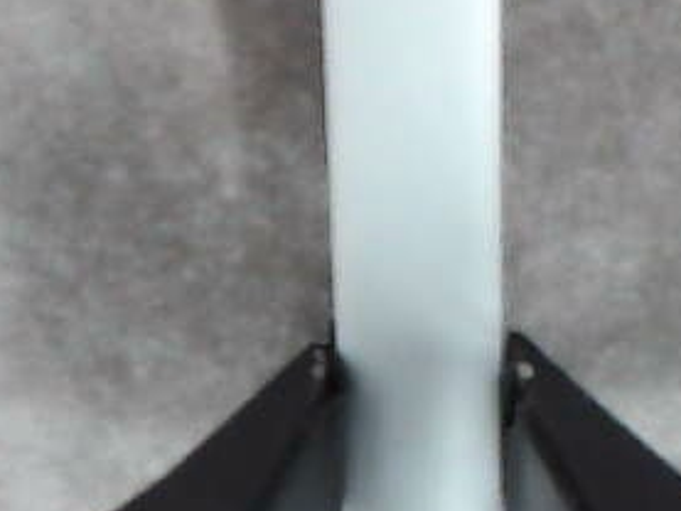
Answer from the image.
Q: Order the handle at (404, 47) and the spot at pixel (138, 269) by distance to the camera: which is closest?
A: The handle at (404, 47)
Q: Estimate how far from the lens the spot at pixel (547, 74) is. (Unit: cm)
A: 12.8 centimeters
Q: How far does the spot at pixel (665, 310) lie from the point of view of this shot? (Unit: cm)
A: 13.2 centimeters
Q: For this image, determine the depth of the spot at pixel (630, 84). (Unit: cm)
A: 12.8 centimeters
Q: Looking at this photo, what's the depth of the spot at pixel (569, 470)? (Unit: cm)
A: 9.8 centimeters
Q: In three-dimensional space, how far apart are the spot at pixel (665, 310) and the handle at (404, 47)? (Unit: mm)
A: 48 millimeters
